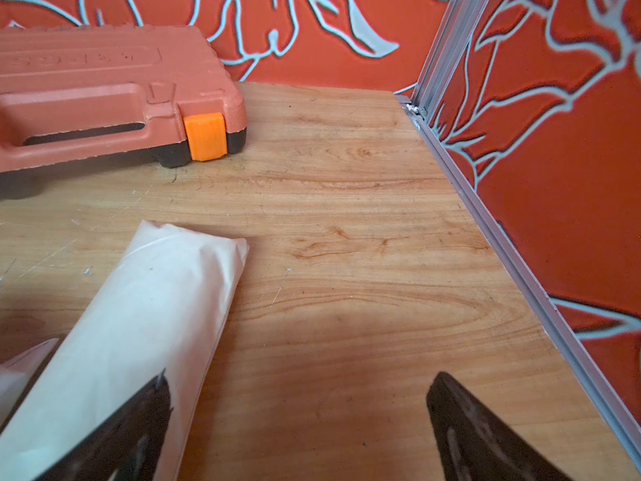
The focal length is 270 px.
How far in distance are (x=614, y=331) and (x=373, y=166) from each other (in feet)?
0.79

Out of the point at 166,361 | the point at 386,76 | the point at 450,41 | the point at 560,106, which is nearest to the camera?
the point at 166,361

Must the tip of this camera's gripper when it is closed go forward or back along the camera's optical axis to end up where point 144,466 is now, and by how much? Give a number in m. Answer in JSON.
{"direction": "back", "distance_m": 0.018}

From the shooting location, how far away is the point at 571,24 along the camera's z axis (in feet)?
0.87

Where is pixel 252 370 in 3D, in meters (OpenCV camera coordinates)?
(-0.042, 0.073, 0.161)

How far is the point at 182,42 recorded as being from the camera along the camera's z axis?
0.29 m

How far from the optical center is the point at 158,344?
0.12 meters

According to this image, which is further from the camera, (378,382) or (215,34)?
(215,34)

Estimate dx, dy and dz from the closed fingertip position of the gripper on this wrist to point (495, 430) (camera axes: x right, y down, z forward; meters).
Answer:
(0.052, -0.002, -0.020)

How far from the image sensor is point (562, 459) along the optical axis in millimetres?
167

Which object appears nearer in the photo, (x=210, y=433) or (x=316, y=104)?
(x=210, y=433)

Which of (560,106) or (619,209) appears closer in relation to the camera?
(619,209)

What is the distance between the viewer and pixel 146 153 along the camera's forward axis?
255 millimetres

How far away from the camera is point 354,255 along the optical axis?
0.739 ft

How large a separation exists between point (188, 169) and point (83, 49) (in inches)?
6.07

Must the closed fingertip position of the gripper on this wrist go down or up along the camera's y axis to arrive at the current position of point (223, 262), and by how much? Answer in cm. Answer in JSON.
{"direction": "up", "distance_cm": 3.7}

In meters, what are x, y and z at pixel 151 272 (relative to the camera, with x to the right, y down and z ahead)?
(-0.091, 0.016, 0.139)

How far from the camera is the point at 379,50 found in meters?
0.45

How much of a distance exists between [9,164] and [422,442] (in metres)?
0.32

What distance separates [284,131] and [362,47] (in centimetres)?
23.9

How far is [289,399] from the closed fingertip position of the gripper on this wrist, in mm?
71

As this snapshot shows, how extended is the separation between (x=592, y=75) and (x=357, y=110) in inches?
8.91

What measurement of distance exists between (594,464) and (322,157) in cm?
28.8

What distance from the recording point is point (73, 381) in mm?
103

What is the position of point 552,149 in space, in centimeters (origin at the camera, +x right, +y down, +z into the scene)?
(22.8, -8.4, 28.1)

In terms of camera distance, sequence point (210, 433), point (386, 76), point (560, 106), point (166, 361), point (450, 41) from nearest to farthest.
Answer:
point (166, 361) < point (210, 433) < point (560, 106) < point (450, 41) < point (386, 76)

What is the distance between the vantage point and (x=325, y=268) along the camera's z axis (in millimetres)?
213
